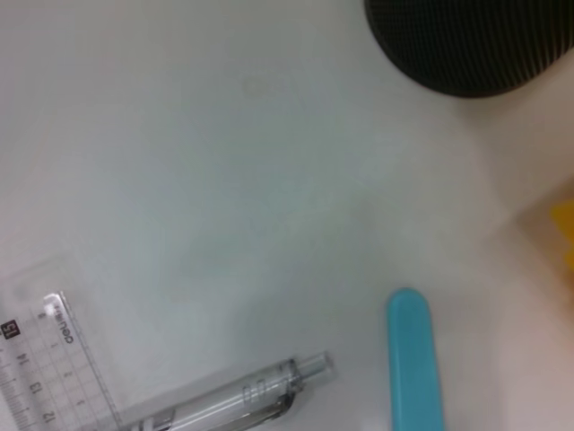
- What depth would a depth sensor at the camera report for the pen located at (233,400)?
- The camera is 18.5 cm from the pen located at (233,400).
- What's the distance to the scissors blade located at (414,368) from the camera position?
- The camera is 18.7 cm from the scissors blade located at (414,368).
- Is the point at (453,25) in excess of 30 cm from the lens?
- no
- how far away is the point at (218,81) from the camera in this shot
- The camera is 20.2 cm from the point at (218,81).
- Tell me the distance from the viewpoint to the point at (415,306).
- Maybe 19.1 cm.
